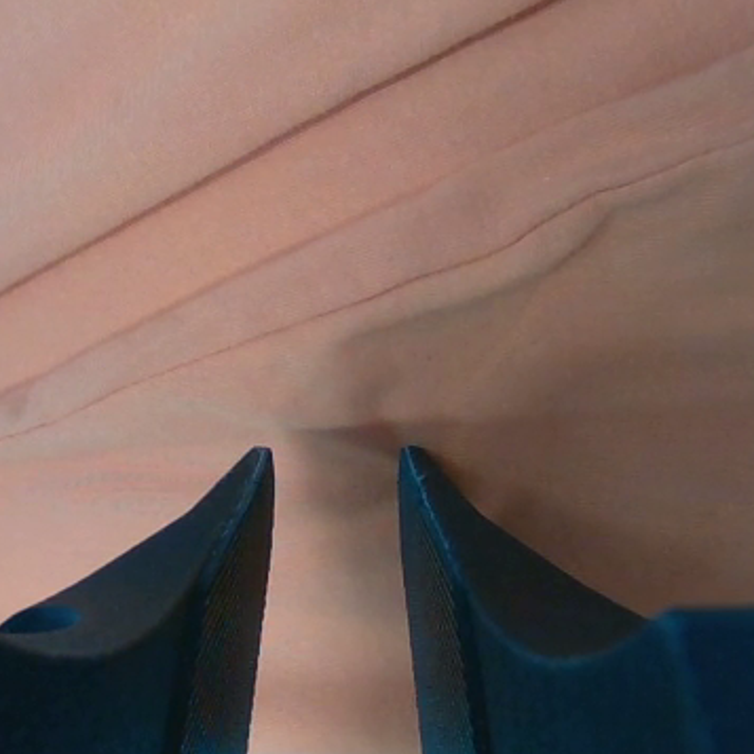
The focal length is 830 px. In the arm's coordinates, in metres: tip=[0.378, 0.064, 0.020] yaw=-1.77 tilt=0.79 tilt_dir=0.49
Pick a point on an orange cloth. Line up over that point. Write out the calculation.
Orange cloth: at (583, 170)
Going straight down, the gripper lands at: (353, 455)
Error right in the picture ~ 0.039 m
Error up in the picture ~ 0.054 m
Picture right, in the arm's axes = (cos(yaw), sin(yaw)) = (cos(-1.77), sin(-1.77)) = (-0.198, -0.980)
Picture up, in the arm's axes = (-sin(yaw), cos(yaw)) = (0.980, -0.198)
Move = error right * picture right + error up * picture up = 0.039 * (-0.198, -0.980) + 0.054 * (0.980, -0.198) = (0.045, -0.049) m
New position = tip + move = (0.378, 0.064) + (0.045, -0.049) = (0.423, 0.015) m
Length of the move = sqrt(0.045**2 + (-0.049)**2) = 0.067 m
Lined up to begin with (within 0.02 m)? 0.067 >= 0.02, so no
